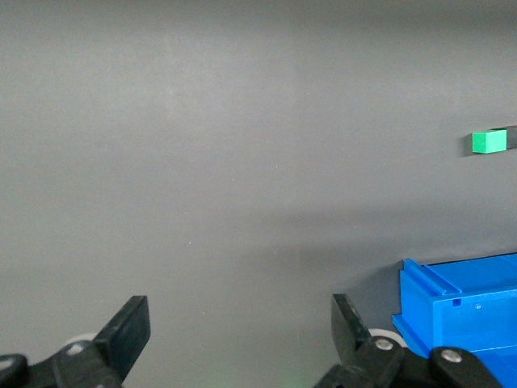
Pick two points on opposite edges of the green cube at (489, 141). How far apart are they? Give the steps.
Actual span ≈ 3.7 cm
Endpoints: (489, 131), (489, 153)
Apparent span = 153 − 131 = 22 px
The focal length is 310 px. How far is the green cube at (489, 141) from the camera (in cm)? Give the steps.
Depth = focal length × actual span / apparent span = 310 × 3.7 / 22 = 52.1 cm
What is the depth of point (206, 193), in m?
0.559
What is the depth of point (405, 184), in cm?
56.8
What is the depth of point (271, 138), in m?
0.544
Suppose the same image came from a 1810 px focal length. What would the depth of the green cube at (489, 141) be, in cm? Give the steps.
Depth = focal length × actual span / apparent span = 1810 × 3.7 / 22 = 304.4 cm
